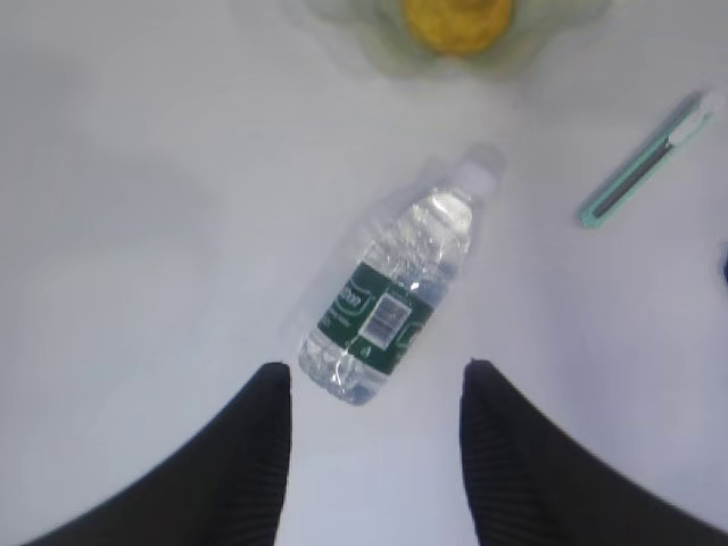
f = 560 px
Question: How far does the bottle extend at its longest, in inches? Format: JSON
Answer: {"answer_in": 6.8}

Question: I'm about to grab the white cap at (x=473, y=179). How wide is it, in inches? Format: JSON
Answer: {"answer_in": 1.1}

Question: Estimate the camera's range to the bottle. Report lengths in inches. Format: JSON
Answer: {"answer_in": 13.8}

Question: Measure the width of the bottle from the image. Report lengths in inches. Format: JSON
Answer: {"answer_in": 2.2}

